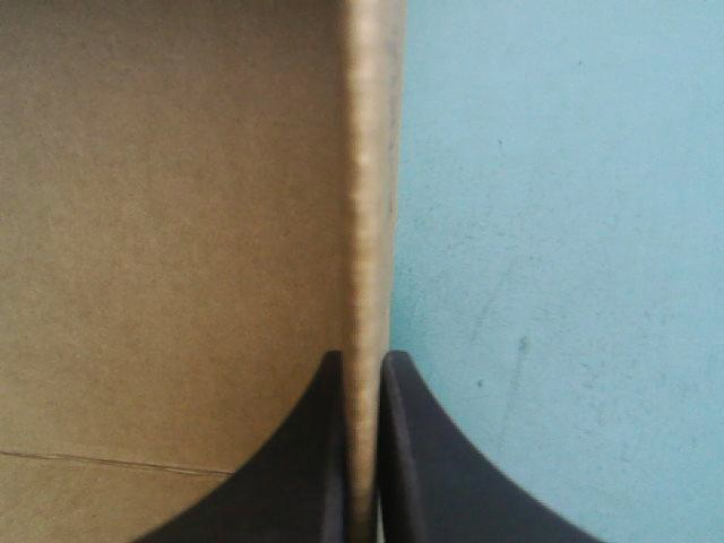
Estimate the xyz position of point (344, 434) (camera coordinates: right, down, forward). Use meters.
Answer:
(-0.002, 0.030, 0.087)

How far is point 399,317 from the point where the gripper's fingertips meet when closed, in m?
0.255

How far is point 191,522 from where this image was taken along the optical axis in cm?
6.3

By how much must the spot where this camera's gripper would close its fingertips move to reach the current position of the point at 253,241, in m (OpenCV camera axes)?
(-0.034, -0.033, 0.049)

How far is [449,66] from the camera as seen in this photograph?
0.428 metres

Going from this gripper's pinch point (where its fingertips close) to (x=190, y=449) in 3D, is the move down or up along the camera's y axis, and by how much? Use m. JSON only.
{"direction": "down", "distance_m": 0.039}

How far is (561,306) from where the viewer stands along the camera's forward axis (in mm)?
371

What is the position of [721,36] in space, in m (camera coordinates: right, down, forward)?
(0.268, -0.155, 0.418)

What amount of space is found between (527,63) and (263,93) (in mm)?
322

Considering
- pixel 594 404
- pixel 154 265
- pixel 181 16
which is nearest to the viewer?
pixel 181 16

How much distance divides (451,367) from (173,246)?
0.779ft

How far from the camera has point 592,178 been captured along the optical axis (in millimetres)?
395

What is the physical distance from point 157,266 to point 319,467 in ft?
0.388

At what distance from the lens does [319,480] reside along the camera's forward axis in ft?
0.239

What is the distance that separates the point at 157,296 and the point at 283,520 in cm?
13.0

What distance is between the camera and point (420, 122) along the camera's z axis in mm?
417

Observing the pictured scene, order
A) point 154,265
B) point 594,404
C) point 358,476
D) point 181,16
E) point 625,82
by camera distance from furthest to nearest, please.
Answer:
point 625,82 > point 594,404 > point 154,265 > point 181,16 > point 358,476

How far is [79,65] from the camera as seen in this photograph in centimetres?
16.2

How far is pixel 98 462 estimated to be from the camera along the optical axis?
0.657ft

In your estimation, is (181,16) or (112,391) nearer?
(181,16)

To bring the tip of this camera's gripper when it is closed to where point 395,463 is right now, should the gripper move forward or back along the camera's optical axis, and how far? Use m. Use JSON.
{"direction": "back", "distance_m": 0.041}

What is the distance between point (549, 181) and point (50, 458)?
0.335m

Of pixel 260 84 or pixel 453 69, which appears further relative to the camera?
pixel 453 69

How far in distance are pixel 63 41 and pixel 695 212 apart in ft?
1.262

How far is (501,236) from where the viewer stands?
387 millimetres

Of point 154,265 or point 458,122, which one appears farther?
point 458,122

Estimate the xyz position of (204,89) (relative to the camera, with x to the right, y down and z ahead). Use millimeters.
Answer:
(-44, -44, 159)
